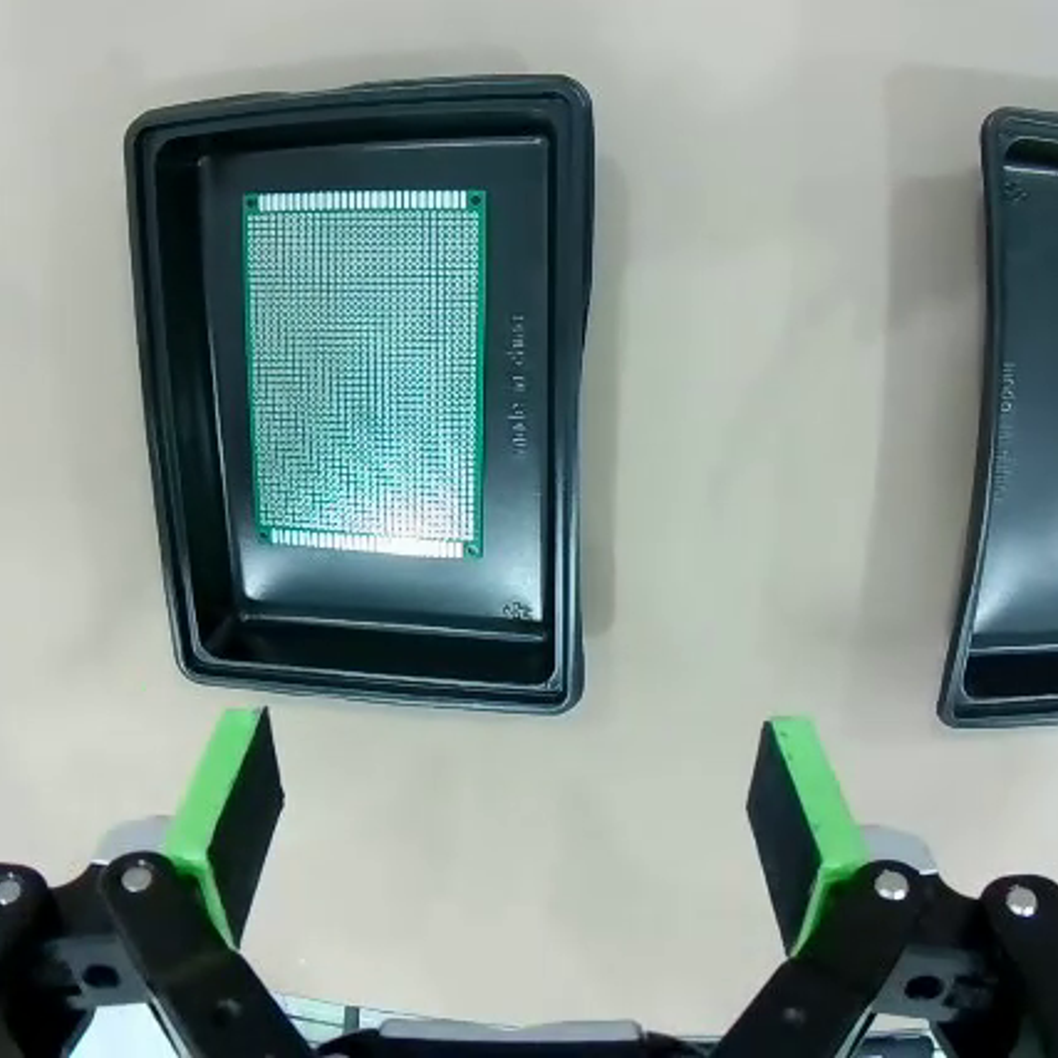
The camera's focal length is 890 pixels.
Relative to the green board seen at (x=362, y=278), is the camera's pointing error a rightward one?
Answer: Yes
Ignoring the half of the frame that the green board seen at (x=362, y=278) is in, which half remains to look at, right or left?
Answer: Right
